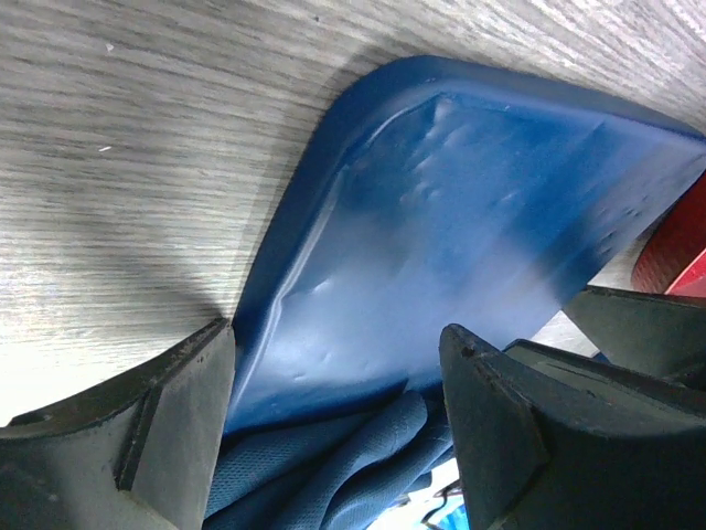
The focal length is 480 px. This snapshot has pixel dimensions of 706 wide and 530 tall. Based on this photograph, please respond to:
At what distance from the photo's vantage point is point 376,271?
14.3 centimetres

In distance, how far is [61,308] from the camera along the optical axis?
0.366 feet

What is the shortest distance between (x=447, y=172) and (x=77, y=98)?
3.30 inches

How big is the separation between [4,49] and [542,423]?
9.8cm

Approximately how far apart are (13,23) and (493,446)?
108 mm

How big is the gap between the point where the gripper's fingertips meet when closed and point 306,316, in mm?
11

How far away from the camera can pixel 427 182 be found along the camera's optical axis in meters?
0.12

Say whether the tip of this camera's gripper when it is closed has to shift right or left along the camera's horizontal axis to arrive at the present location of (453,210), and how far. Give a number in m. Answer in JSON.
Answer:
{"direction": "right", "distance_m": 0.035}

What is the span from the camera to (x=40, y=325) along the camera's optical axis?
113 millimetres

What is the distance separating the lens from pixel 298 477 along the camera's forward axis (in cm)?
19.2

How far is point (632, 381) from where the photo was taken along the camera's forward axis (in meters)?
0.18

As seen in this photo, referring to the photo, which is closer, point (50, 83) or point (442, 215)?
point (50, 83)

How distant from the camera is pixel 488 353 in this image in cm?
11.0

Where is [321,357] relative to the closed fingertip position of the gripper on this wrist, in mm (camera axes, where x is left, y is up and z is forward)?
(5, -14, 18)

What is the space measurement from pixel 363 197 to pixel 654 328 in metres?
0.20

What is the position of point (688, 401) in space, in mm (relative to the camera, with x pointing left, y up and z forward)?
(-115, -47, 164)

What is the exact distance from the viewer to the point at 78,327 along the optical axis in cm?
11.9

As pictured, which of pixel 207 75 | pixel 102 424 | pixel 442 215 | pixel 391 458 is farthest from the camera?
pixel 391 458

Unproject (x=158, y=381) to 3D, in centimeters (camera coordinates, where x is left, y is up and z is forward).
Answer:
(3.7, -2.2, 9.0)

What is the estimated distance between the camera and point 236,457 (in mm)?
177

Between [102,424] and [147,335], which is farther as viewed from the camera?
[147,335]

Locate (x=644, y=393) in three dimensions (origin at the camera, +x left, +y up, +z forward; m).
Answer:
(-0.104, -0.046, 0.171)

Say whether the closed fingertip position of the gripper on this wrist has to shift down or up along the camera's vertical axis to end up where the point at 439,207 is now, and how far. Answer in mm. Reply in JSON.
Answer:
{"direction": "up", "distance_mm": 35}

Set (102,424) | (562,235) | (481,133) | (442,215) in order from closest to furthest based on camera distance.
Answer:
(102,424), (481,133), (442,215), (562,235)

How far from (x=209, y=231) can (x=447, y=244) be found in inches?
2.94

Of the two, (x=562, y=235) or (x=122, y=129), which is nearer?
(x=122, y=129)

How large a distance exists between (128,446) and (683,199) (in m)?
0.27
